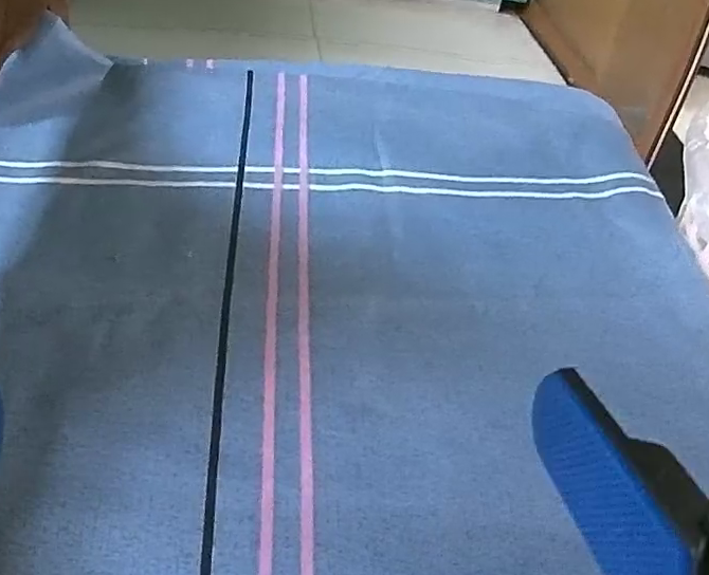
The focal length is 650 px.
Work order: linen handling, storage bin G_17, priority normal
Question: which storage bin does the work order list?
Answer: The work order lists storage bin G_17.

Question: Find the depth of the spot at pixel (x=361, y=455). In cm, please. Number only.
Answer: 24.6

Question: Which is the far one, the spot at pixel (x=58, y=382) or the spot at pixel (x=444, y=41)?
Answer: spot at pixel (x=444, y=41)

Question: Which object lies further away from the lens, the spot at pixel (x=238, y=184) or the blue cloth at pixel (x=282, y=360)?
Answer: spot at pixel (x=238, y=184)

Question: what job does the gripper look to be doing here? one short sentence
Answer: It seems to be handling or spreading out a striped fabric sheet.

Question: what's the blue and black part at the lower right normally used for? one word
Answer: Gripping

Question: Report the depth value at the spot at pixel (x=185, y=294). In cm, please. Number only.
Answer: 28.7

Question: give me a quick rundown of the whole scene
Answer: A blue-grey fabric with white, pink and black stripes fills most of the view, with its far left corner lifted up. A blue and black gripper finger is at the lower right. Behind the fabric there's a pale tiled floor and a brown wooden panel at the upper right.

